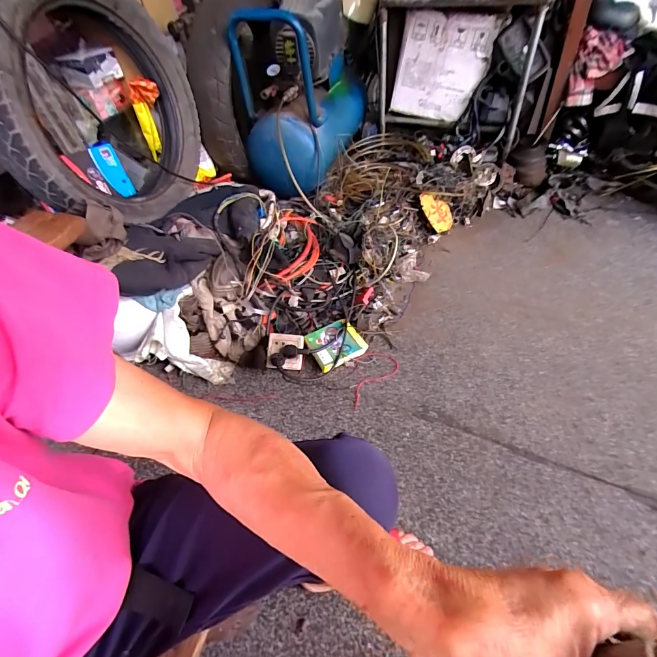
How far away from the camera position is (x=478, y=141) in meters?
1.338

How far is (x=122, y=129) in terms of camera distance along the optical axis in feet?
3.722

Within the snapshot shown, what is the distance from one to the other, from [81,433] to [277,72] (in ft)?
4.156

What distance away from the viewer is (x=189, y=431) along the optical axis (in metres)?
0.276

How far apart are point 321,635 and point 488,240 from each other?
1112mm

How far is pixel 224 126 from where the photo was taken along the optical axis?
3.734 feet

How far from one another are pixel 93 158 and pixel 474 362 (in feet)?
3.784

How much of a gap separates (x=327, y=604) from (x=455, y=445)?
0.373 meters

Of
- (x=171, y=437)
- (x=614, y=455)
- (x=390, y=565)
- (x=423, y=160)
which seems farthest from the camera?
(x=423, y=160)

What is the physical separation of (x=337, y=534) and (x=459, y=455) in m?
0.604

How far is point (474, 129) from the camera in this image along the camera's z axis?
1.328 m

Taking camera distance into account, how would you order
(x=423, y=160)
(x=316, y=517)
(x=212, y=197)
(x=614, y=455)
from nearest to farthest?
1. (x=316, y=517)
2. (x=614, y=455)
3. (x=212, y=197)
4. (x=423, y=160)

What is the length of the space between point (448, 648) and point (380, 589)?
36 mm

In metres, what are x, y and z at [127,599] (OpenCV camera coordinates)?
(-0.182, 0.246, 0.329)

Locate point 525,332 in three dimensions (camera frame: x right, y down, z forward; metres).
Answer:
(0.492, 0.011, 0.906)

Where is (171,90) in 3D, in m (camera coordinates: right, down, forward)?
(-0.455, -0.692, 1.054)

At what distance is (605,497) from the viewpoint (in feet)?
2.222

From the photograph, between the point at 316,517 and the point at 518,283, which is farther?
the point at 518,283

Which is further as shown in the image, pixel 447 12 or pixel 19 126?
pixel 447 12

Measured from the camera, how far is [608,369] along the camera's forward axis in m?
0.833

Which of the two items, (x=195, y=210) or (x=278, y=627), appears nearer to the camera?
(x=278, y=627)

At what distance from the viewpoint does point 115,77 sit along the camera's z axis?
1.018 metres

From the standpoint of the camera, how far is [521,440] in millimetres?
745
